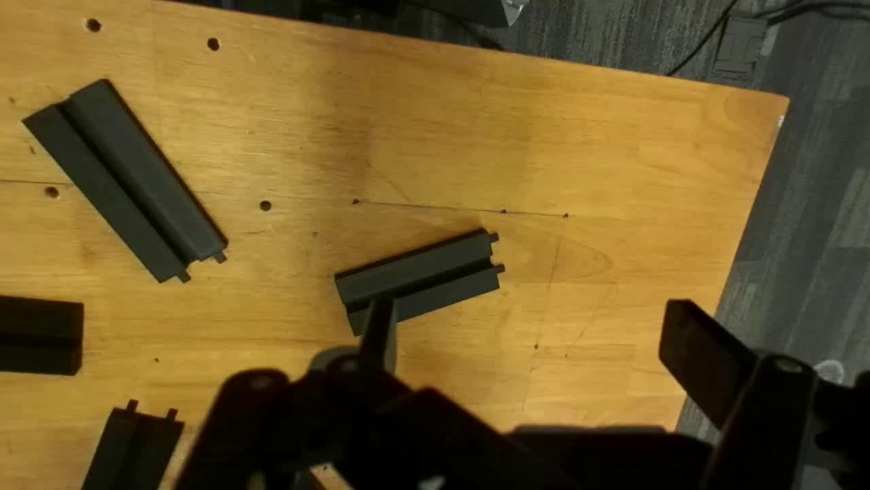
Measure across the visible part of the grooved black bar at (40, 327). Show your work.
Physical span ≈ 6.4 cm
Edge pixels: (38, 373), (42, 300)
Apparent span = √((42 − 38)² + (373 − 300)²) = 73 px
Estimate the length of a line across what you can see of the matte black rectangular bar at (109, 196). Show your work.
Physical span ≈ 2.7 cm
Edge pixels: (96, 208), (121, 187)
Apparent span = √((121 − 96)² + (208 − 187)²) = 33 px
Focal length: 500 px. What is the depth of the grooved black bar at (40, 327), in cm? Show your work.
Depth = focal length × physical span / apparent span = 500 × 6.4 / 73 = 43.8 cm
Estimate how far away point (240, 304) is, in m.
0.458
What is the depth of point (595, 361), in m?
0.576
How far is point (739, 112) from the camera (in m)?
0.512
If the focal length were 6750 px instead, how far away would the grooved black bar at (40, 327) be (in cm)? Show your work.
Depth = focal length × physical span / apparent span = 6750 × 6.4 / 73 = 591.8 cm
